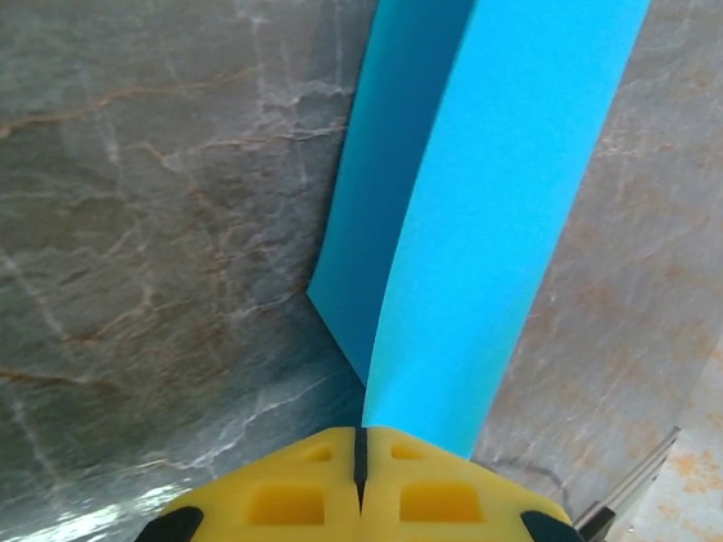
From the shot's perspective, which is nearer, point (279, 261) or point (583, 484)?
point (279, 261)

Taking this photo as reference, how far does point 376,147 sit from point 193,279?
37 mm

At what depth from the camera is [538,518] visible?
0.062 meters

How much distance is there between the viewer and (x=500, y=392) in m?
0.186

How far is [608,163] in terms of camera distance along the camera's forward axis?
0.169 m

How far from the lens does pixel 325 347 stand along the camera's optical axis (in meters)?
0.110

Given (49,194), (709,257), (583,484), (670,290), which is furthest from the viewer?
(583,484)

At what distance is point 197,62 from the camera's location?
6.8cm

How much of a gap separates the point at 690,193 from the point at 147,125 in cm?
26.4

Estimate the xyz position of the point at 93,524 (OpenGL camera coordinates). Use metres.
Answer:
(-0.047, -0.044, -0.087)

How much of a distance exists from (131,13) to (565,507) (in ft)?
1.277

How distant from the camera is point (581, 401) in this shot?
0.872 feet

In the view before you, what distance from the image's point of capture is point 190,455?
9.6 cm

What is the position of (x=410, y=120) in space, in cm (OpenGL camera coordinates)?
(0.7, 2.3, -7.7)

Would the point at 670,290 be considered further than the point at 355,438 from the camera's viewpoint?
Yes

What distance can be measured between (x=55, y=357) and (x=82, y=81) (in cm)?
3.8

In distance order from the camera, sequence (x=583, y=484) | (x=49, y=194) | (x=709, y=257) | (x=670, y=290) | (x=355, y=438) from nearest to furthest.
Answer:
(x=49, y=194) < (x=355, y=438) < (x=670, y=290) < (x=709, y=257) < (x=583, y=484)

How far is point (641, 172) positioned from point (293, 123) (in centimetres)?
16.3

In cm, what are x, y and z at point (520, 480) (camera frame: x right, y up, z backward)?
(7.9, -10.4, -25.2)

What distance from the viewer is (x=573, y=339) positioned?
0.218 metres

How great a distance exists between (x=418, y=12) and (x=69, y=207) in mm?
57

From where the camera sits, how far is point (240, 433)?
103 mm

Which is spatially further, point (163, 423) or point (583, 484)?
point (583, 484)
